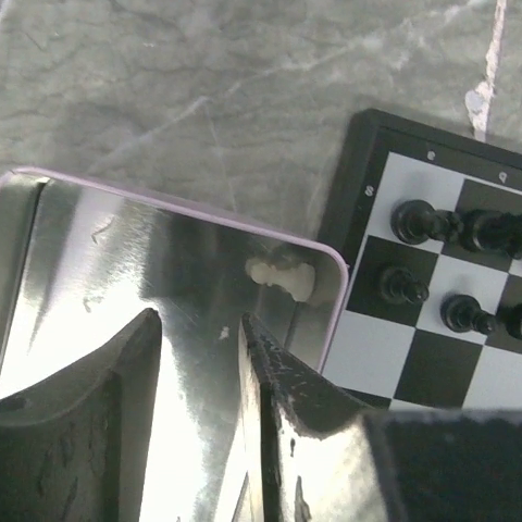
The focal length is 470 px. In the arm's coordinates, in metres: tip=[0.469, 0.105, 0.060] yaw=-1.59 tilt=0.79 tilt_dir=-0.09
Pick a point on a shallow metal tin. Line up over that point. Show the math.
Shallow metal tin: pixel (96, 250)
Going straight down, the gripper lands at: (196, 295)
Offset right in the picture ≈ -0.041 m
Offset up in the picture ≈ 0.018 m
Picture right, in the arm's axes = (cos(yaw), sin(yaw)) = (cos(-1.59), sin(-1.59)) = (-0.019, -1.000)
Picture up, in the arm's axes = (-sin(yaw), cos(yaw)) = (1.000, -0.019)
Move = offset right * picture right + offset up * picture up = -0.041 * (-0.019, -1.000) + 0.018 * (1.000, -0.019) = (0.019, 0.041) m
Target = tip + move = (0.469, 0.105) + (0.019, 0.041) = (0.488, 0.146) m
Distance to move = sqrt(0.019^2 + 0.041^2) = 0.045 m
Lined up already (within 0.02 m)? 0.045 >= 0.02, so no
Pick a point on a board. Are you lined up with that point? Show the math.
Board: pixel (410, 364)
Going straight down, the gripper lands at: (196, 295)
Offset right in the picture ≈ 0.088 m
Offset up in the picture ≈ -0.027 m
Picture right, in the arm's axes = (cos(yaw), sin(yaw)) = (cos(-1.59), sin(-1.59)) = (-0.019, -1.000)
Picture up, in the arm's axes = (-sin(yaw), cos(yaw)) = (1.000, -0.019)
Move = offset right * picture right + offset up * picture up = 0.088 * (-0.019, -1.000) + (-0.027) * (1.000, -0.019) = (-0.029, -0.087) m
Target = tip + move = (0.469, 0.105) + (-0.029, -0.087) = (0.440, 0.018) m
Distance to move = sqrt((-0.029)^2 + (-0.087)^2) = 0.092 m
Lined up (within 0.02 m)? 0.092 >= 0.02, so no
